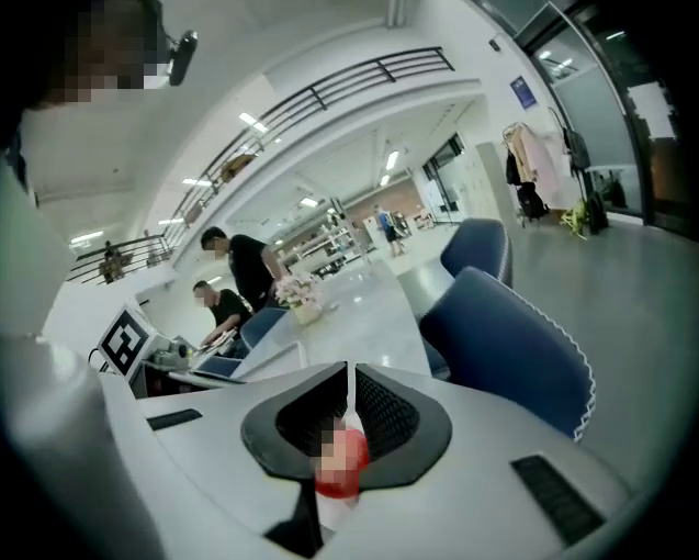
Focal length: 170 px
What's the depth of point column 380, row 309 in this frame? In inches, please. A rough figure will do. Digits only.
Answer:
19
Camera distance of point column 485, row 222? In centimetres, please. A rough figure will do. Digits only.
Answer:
44
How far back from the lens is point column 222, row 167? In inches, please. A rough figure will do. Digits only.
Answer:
98
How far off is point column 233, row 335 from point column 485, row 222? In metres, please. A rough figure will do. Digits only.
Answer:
1.76
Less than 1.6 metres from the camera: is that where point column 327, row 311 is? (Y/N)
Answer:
Y
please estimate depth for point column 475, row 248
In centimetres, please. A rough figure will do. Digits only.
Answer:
49
